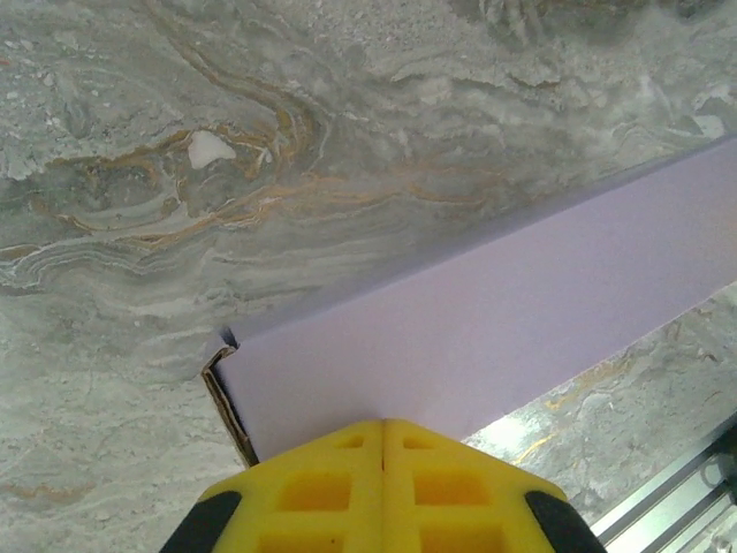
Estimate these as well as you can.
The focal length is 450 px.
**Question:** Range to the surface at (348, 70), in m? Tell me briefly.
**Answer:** The depth of the surface at (348, 70) is 0.247 m.

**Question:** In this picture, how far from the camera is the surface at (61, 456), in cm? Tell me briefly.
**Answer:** The depth of the surface at (61, 456) is 19.5 cm.

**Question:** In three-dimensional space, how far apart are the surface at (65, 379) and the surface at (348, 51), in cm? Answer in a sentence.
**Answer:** The vector from the surface at (65, 379) to the surface at (348, 51) has a length of 21.5 cm.

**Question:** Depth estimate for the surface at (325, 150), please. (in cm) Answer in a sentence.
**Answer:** The distance from the camera to the surface at (325, 150) is 24.1 cm.

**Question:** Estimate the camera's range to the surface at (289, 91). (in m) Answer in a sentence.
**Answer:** The estimated depth of the surface at (289, 91) from the camera is 0.236 m.

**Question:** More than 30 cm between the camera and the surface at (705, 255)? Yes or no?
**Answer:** no

